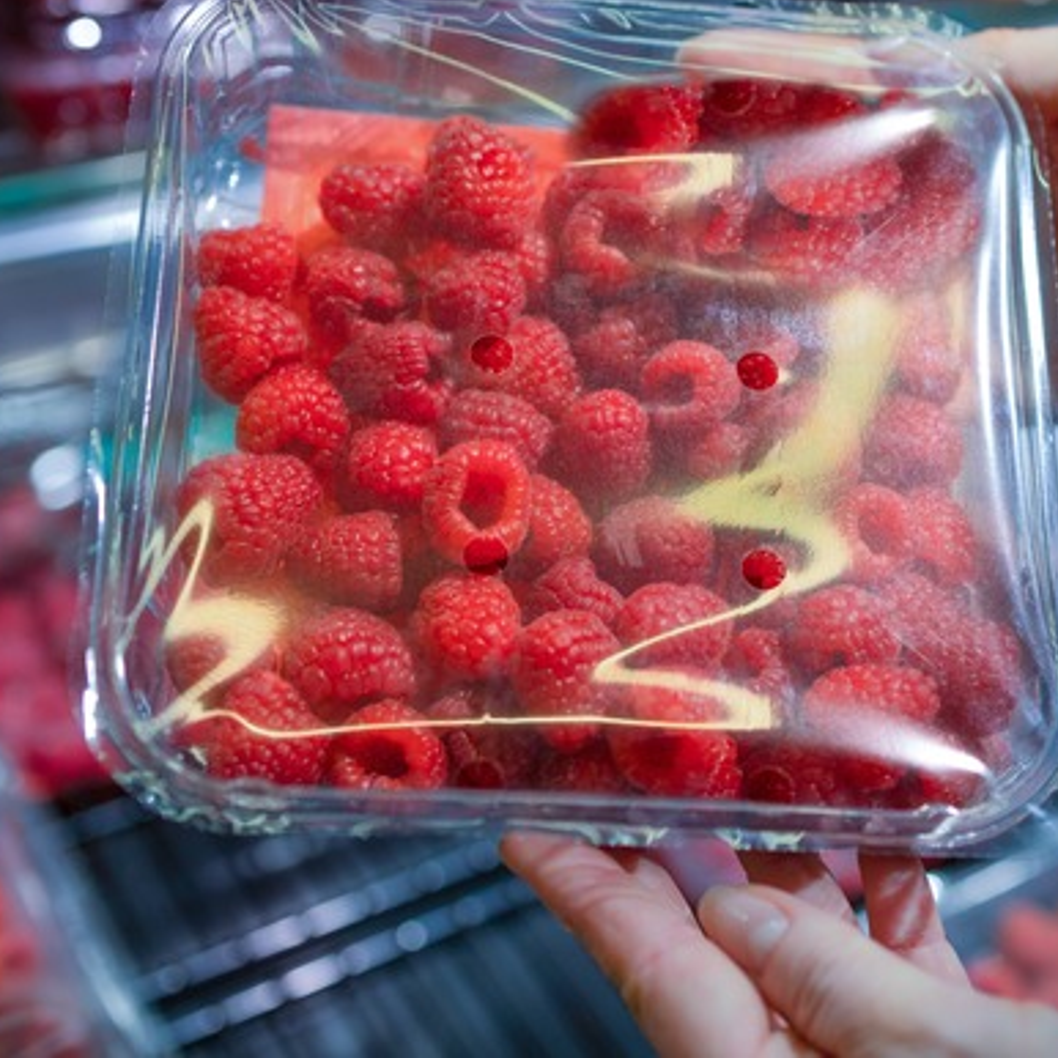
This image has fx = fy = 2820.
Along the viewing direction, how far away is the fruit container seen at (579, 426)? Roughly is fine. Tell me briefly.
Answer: Close to 52 centimeters.
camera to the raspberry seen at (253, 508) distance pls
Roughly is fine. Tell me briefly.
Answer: Maybe 51 centimeters.
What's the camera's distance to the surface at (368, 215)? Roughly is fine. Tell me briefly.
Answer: Maybe 53 centimeters.
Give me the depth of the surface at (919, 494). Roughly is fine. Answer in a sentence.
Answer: The surface at (919, 494) sits about 53 centimeters away.
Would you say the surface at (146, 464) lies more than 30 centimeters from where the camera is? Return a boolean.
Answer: true
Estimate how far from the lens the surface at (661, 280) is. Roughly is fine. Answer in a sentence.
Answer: I'd say 54 centimeters.
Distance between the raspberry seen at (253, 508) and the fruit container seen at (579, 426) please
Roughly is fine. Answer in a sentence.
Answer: I'd say 6 centimeters.
